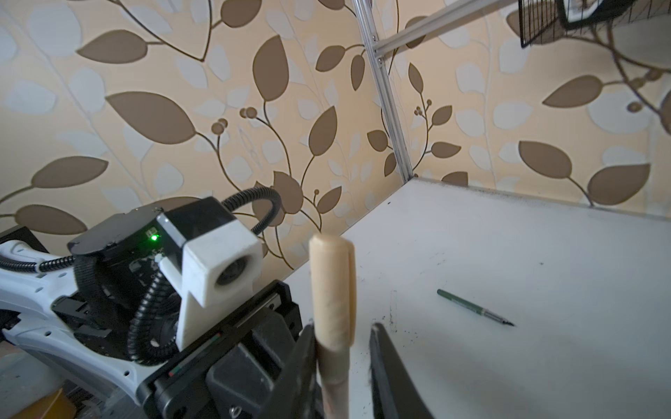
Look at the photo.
1. What's the distance from my viewpoint to point x=459, y=33?
1) 78.5 centimetres
2) 53.9 centimetres
3) 37.0 centimetres
2
2. For this image, determine the depth of point x=325, y=191.
1) 40.5 centimetres
2) 21.3 centimetres
3) 77.0 centimetres
3
3. closer to camera: point x=375, y=329 or point x=170, y=382?
1) point x=170, y=382
2) point x=375, y=329
2
4. Guess how far point x=528, y=339 is from the lens.
1) 61.0 centimetres
2) 110.8 centimetres
3) 33.6 centimetres
3
5. How much farther off is point x=496, y=237 than point x=253, y=358?
1) 36.4 centimetres
2) 24.6 centimetres
1
6. Can you measure point x=375, y=329 to point x=325, y=191?
1) 32.4 centimetres
2) 69.1 centimetres
2
